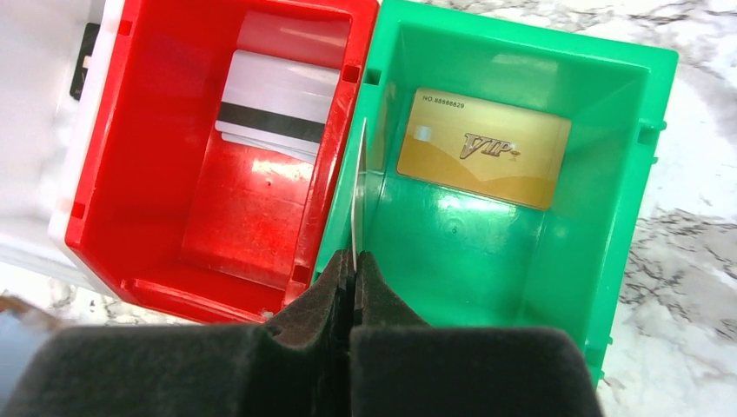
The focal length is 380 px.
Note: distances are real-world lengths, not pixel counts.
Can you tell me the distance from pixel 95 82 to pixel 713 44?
333 mm

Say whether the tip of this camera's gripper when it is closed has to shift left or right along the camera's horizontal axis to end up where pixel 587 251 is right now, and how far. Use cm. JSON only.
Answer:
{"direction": "right", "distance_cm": 10.1}

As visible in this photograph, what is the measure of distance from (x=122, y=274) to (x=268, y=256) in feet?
0.259

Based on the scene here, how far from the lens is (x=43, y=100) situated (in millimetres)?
262

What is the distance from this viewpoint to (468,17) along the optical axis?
6.46 inches

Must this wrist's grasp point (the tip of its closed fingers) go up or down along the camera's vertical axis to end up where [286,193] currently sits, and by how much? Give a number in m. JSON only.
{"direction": "up", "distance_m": 0.030}

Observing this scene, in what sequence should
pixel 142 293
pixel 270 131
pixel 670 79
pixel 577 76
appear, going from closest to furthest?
pixel 670 79, pixel 577 76, pixel 142 293, pixel 270 131

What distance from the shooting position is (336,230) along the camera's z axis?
0.533 ft

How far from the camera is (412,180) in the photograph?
0.750 ft

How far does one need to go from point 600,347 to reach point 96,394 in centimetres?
17.0

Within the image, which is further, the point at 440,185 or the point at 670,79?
the point at 440,185

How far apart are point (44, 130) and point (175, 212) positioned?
0.131 m

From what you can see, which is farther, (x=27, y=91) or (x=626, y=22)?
(x=27, y=91)

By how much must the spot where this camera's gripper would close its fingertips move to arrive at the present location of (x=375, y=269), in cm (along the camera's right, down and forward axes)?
(0.7, 0.0, -3.1)

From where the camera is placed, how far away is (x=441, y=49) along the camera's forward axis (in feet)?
0.590

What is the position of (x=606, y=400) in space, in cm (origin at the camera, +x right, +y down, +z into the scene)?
(13.7, 11.1, 21.8)

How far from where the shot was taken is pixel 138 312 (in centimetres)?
25.7

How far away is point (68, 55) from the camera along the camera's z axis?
265 millimetres

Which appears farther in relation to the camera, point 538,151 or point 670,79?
point 538,151

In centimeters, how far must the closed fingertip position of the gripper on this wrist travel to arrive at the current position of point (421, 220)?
8.7

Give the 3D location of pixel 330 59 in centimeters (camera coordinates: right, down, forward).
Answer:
(-2.3, -8.7, 21.8)

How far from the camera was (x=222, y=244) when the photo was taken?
0.796 ft

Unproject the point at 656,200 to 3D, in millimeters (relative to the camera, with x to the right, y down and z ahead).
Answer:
(166, -6, 217)

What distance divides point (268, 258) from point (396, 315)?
171 mm

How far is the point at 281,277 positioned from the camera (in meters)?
0.237

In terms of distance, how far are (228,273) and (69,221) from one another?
9.0 cm

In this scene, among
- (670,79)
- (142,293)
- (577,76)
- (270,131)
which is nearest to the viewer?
(670,79)
